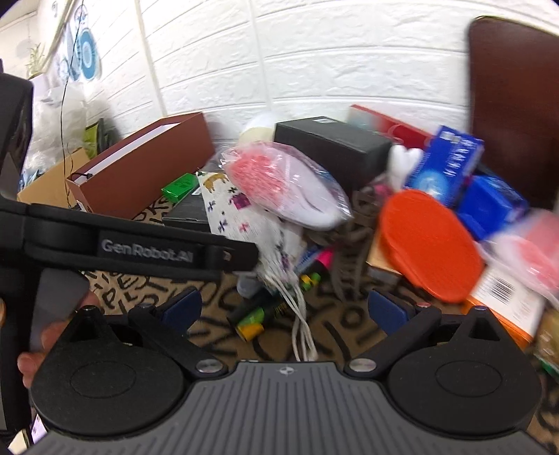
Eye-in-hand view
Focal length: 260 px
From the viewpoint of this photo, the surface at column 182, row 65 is 461 mm away.
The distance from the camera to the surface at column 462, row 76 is 241 mm.
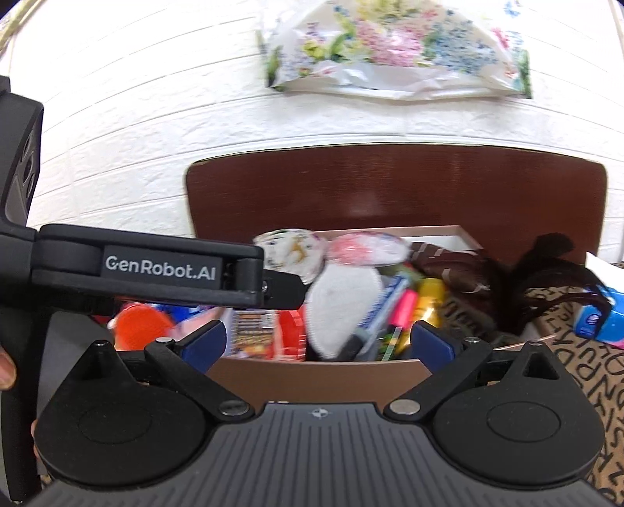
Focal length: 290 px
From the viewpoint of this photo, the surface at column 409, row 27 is 321 mm away.
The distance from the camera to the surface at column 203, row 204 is 476 mm.
